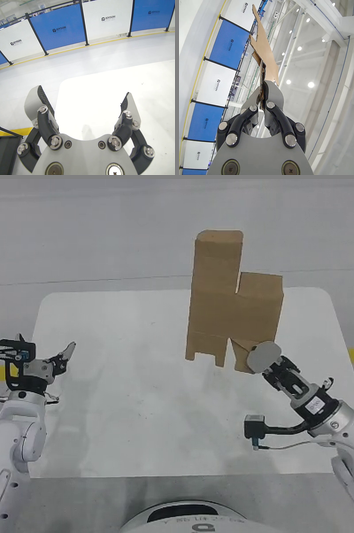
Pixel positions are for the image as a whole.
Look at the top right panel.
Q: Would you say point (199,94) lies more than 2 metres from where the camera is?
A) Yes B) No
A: A
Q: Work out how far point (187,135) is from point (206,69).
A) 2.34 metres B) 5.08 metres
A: A
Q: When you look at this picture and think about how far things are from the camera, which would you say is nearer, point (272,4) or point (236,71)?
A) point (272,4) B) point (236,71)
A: B
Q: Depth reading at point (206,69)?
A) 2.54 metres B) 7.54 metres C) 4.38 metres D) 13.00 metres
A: A
